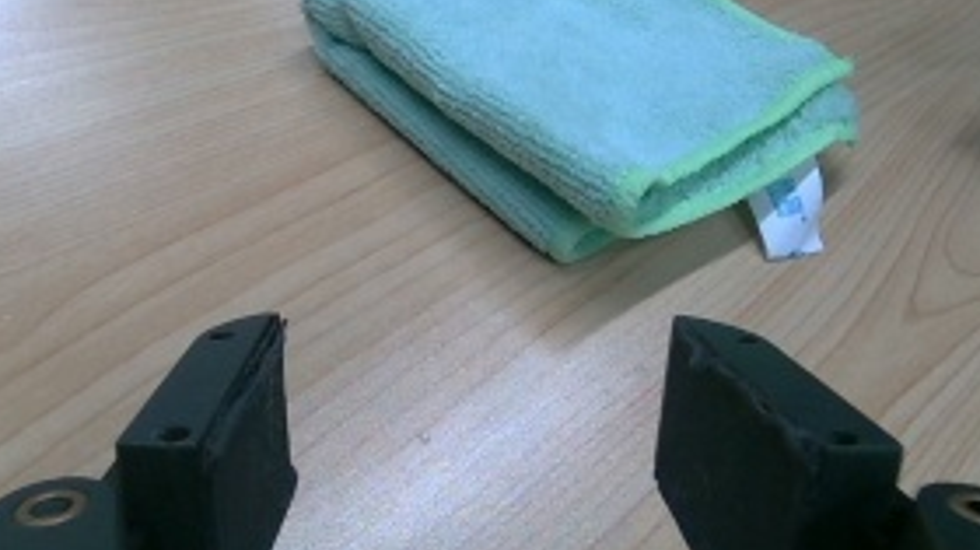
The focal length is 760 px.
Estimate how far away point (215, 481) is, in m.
0.072
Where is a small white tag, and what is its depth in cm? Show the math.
Location: (785, 201)
Edge pixels: (785, 176), (785, 257)
Apparent span = 257 - 176 = 81 px
Real span: about 2.3 cm
Distance from the camera = focal length * real span / apparent span = 760 * 2.3 / 81 = 21.6 cm
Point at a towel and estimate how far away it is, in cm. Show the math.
Location: (603, 96)
Edge pixels: (379, 113), (855, 113)
Apparent span = 855 - 379 = 476 px
Real span: about 13.5 cm
Distance from the camera = focal length * real span / apparent span = 760 * 13.5 / 476 = 21.6 cm
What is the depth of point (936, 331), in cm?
19.5
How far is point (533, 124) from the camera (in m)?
0.181
